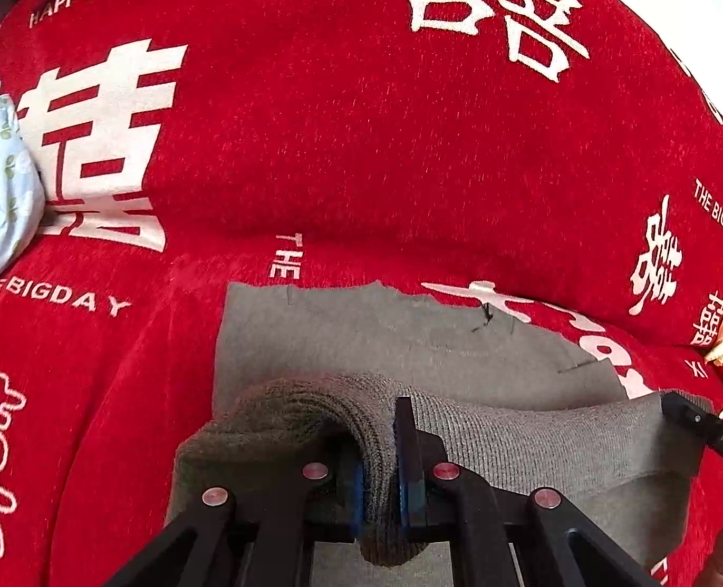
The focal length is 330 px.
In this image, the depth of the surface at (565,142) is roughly 30cm.
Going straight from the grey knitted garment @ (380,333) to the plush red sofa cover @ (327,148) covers 18cm.
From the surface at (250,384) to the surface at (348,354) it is 9cm.
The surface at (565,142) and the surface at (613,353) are 32cm apart.
